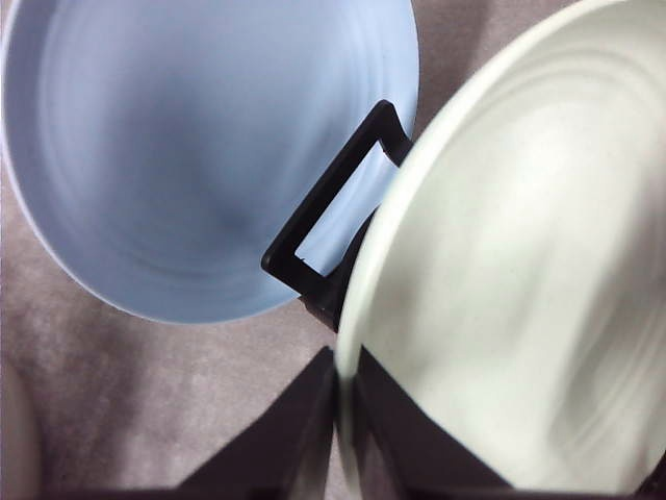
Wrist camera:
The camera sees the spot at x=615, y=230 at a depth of 17.2 centimetres.
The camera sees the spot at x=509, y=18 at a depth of 31.9 centimetres.
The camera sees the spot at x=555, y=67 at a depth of 13.0 centimetres.
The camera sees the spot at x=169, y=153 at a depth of 21.3 centimetres.
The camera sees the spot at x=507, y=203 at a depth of 14.9 centimetres.
